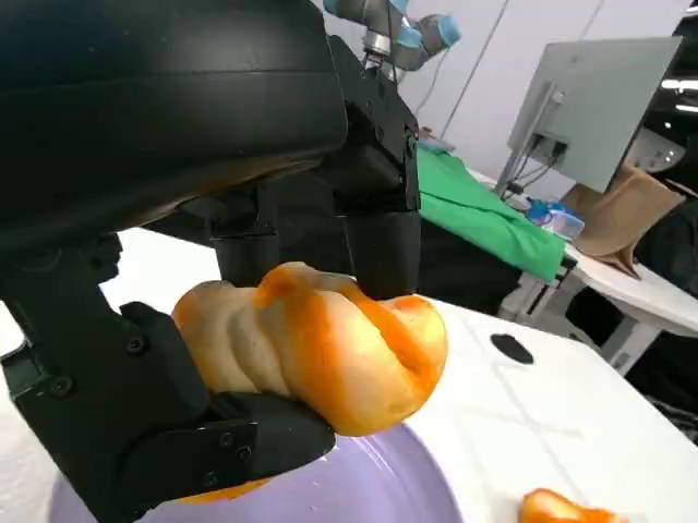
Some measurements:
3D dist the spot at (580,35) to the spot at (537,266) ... 1.589 m
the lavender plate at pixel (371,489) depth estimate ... 0.261 m
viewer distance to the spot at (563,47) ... 1.239 m
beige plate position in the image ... not visible
